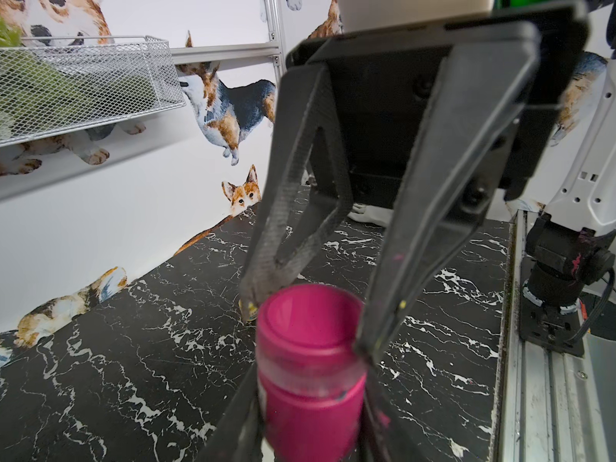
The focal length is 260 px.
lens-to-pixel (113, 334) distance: 49 centimeters.
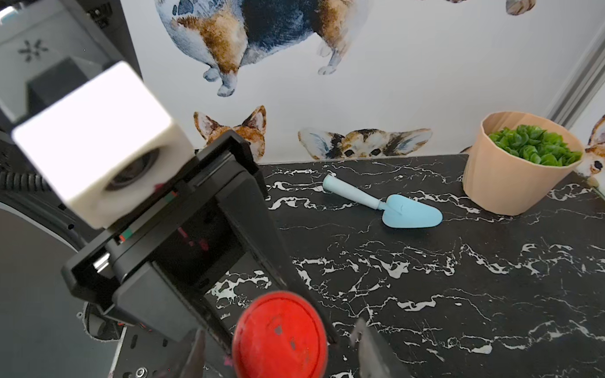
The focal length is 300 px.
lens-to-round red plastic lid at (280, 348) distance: 10 centimeters.
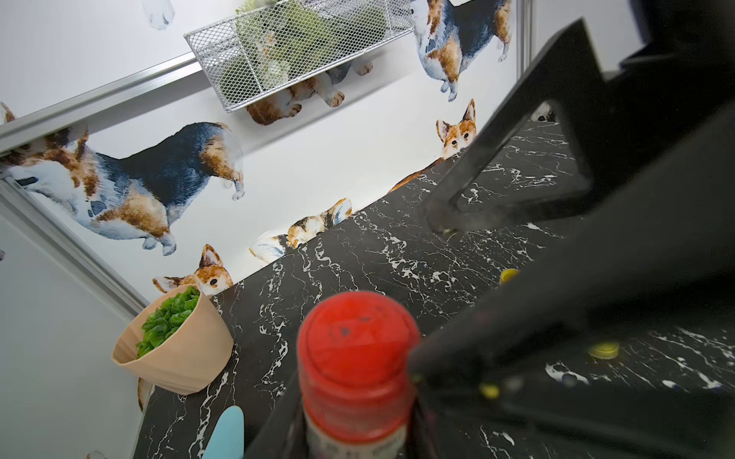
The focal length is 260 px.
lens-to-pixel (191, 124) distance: 52 centimeters.
